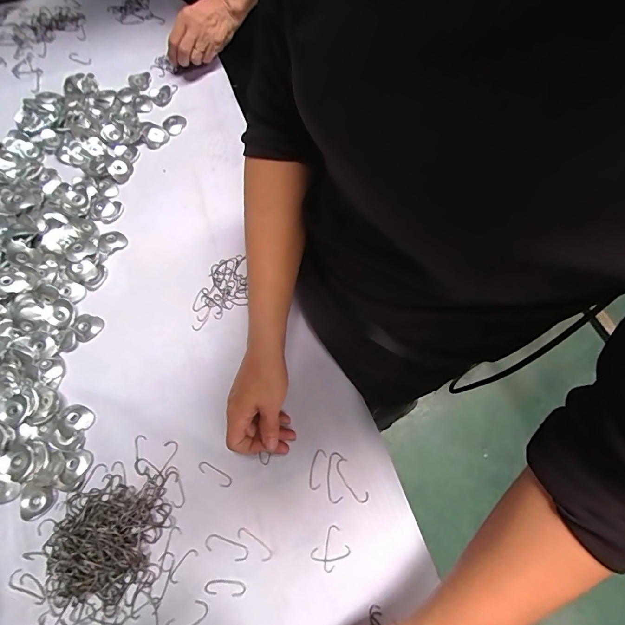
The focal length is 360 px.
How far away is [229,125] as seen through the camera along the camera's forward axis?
1.934 ft

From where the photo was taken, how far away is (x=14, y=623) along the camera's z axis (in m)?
0.36

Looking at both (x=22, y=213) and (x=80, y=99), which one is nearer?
(x=22, y=213)

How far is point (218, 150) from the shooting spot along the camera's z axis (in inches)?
22.31

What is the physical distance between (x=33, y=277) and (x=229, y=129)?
1.162ft

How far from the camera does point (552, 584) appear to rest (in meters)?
0.24

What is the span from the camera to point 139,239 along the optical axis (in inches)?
20.15

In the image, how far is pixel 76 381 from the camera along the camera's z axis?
438mm

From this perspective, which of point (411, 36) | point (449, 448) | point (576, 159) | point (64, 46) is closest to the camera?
point (576, 159)

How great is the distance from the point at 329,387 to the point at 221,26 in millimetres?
604

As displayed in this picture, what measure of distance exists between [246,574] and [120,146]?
604 millimetres

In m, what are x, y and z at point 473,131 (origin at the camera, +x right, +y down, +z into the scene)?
(0.085, -0.095, 0.192)

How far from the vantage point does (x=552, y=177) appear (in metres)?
0.17

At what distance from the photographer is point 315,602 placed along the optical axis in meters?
0.36

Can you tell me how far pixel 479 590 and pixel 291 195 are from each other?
1.127ft

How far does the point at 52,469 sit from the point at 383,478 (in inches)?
14.13

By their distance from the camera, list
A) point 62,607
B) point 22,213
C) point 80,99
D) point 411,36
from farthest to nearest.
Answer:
point 80,99 > point 22,213 > point 62,607 > point 411,36

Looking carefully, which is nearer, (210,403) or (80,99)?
(210,403)

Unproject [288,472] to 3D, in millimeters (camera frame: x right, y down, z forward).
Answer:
(-27, 175, 400)

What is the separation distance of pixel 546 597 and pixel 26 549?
18.57 inches

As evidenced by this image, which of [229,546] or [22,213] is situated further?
[22,213]

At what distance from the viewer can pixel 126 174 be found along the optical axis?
1.801ft

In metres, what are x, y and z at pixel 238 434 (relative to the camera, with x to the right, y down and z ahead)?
(-0.075, 0.124, 0.370)
